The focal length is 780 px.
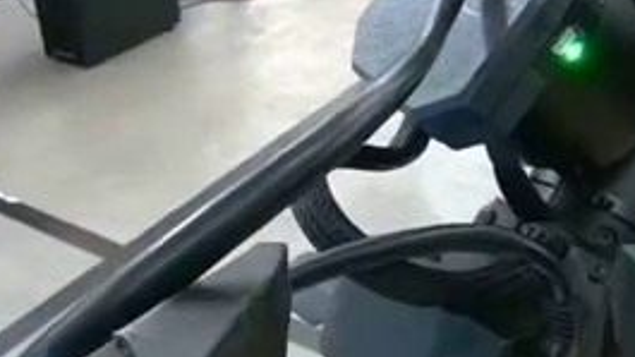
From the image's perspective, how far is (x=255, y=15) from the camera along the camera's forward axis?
3764mm

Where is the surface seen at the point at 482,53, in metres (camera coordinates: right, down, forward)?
(0.038, -0.028, 0.173)

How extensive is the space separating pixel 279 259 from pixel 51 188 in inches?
99.26

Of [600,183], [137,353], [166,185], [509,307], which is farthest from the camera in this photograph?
[166,185]

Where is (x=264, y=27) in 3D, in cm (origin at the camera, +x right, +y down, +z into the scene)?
(-23.7, -70.5, 364.0)

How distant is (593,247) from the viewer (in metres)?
0.210

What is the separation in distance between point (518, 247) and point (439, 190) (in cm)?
222.1

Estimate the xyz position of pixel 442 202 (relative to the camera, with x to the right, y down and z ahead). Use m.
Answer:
(0.379, 0.071, 2.319)

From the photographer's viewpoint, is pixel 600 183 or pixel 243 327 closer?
pixel 243 327

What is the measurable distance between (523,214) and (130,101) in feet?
9.511

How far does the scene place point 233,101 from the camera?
2980 mm

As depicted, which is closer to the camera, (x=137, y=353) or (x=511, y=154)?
(x=137, y=353)

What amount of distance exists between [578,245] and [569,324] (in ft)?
0.086

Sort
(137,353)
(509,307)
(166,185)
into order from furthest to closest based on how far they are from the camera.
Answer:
(166,185) → (509,307) → (137,353)

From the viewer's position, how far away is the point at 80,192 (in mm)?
2472

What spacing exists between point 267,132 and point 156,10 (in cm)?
108.4

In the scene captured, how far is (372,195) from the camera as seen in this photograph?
238.4 cm

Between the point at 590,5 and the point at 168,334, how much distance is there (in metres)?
0.146

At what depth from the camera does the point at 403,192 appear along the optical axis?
2384 millimetres

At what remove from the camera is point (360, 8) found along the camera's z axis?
3.892m

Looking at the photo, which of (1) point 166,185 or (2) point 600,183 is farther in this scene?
(1) point 166,185

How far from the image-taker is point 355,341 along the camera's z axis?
7.83 inches

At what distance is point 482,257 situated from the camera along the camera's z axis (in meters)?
0.187
